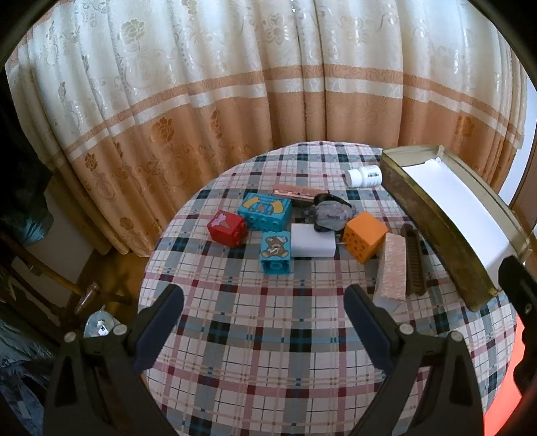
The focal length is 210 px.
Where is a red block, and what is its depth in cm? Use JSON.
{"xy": [226, 228], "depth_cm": 24.7}
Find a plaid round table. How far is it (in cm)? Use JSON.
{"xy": [262, 352], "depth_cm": 17.0}
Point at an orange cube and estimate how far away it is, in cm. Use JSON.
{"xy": [364, 240], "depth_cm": 19.8}
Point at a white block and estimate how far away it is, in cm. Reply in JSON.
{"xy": [312, 245], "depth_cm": 22.4}
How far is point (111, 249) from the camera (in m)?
1.08
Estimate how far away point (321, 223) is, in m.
0.23
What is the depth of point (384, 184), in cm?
29.7
